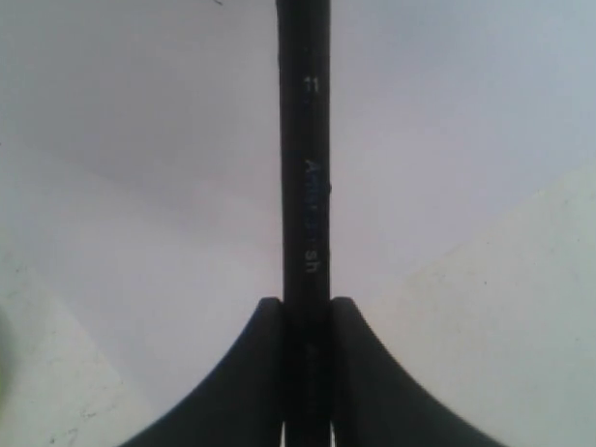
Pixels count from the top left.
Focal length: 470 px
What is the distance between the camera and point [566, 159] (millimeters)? about 189 mm
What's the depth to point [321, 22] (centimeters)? about 9.0 cm
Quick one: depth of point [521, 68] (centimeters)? about 17.5 cm
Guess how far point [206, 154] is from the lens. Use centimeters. about 14.7 cm
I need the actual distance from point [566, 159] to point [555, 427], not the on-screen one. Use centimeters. about 12.2 cm
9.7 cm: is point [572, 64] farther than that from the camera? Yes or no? yes
